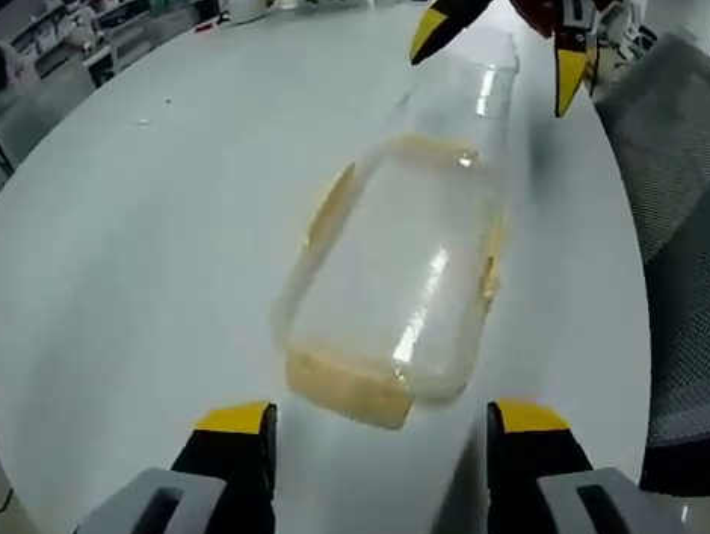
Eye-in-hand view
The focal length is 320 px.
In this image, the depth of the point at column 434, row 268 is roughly 18.6 cm.
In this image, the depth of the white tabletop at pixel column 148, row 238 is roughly 22.7 cm.
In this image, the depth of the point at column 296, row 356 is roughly 16.5 cm.
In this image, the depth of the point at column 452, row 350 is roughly 15.7 cm.
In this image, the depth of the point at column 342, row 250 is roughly 19.9 cm.
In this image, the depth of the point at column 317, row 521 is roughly 11.6 cm.
